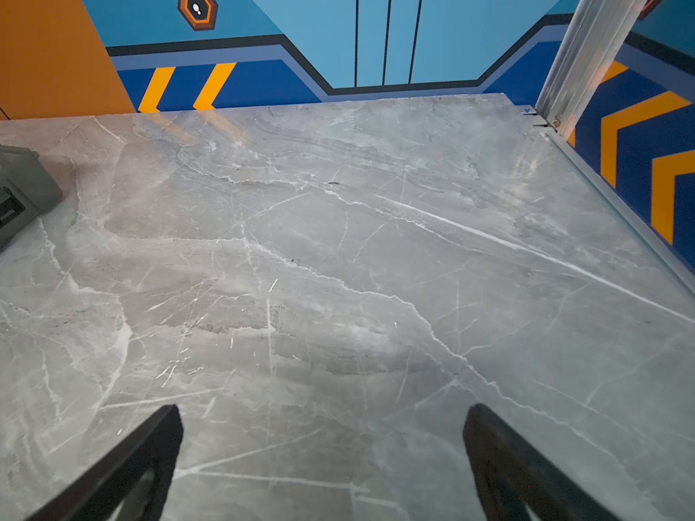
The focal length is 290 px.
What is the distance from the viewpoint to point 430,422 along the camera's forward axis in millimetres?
163

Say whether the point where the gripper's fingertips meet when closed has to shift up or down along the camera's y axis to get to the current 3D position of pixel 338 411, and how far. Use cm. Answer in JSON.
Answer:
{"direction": "down", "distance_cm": 3.0}

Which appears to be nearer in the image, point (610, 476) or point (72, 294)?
point (610, 476)

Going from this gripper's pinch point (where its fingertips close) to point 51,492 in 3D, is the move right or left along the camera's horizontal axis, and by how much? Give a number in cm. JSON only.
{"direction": "left", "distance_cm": 14.0}

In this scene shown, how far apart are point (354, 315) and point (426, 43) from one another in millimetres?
344

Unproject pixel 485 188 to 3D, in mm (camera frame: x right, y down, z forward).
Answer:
(127, -63, 284)

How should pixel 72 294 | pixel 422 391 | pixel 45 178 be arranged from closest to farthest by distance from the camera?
pixel 422 391
pixel 72 294
pixel 45 178

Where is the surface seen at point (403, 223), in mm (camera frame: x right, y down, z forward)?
(47, -30, 255)

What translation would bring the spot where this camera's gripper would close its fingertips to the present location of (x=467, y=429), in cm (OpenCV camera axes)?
(4.7, 0.2, 0.3)

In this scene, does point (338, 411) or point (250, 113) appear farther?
point (250, 113)

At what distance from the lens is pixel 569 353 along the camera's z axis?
18.8 cm

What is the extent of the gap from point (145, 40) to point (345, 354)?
0.432 m

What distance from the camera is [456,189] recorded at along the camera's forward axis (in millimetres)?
282

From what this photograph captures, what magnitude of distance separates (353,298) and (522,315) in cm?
11.0

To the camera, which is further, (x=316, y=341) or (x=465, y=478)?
(x=316, y=341)

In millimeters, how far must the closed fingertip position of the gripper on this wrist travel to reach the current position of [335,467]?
73

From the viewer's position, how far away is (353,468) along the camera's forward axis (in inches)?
5.88

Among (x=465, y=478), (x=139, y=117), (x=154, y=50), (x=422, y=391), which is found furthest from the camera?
(x=139, y=117)

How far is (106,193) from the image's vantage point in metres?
0.281

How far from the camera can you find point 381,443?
0.513 feet

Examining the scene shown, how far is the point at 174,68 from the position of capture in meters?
0.364

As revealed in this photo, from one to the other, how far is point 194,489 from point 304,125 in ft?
1.139

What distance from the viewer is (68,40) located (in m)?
0.332

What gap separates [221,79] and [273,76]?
0.070m

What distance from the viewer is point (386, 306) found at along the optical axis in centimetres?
20.5

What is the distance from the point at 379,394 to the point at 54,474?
0.176 metres

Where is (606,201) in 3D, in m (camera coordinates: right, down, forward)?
(0.222, -0.048, 0.273)
